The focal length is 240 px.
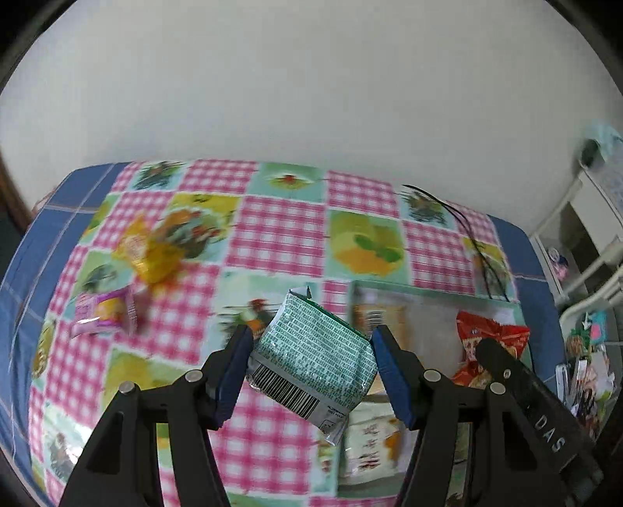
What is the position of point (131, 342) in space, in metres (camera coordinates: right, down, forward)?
(-0.208, 0.086, 0.211)

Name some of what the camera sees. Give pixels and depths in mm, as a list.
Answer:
- table (272, 234): 314 mm
- green packet (311, 359): 105 mm

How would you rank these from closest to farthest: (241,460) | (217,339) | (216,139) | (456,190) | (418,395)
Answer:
1. (418,395)
2. (241,460)
3. (217,339)
4. (216,139)
5. (456,190)

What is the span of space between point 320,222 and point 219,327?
19.6cm

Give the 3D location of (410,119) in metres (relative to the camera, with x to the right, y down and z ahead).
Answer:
(0.170, -0.251, 0.323)

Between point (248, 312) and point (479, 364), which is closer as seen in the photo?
point (479, 364)

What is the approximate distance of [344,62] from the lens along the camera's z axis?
0.263m

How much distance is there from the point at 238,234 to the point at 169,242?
9.9cm

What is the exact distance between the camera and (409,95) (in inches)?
11.44

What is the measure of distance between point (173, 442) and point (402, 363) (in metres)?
0.081

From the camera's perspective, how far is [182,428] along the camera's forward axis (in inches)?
1.87

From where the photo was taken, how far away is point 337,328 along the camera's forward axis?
11.2 centimetres

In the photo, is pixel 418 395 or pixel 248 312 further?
pixel 248 312

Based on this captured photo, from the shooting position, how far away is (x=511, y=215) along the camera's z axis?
1.450ft

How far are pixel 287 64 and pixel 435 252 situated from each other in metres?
0.376

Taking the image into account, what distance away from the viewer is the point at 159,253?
0.768ft

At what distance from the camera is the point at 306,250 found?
0.308 metres

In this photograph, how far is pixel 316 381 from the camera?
0.330 feet
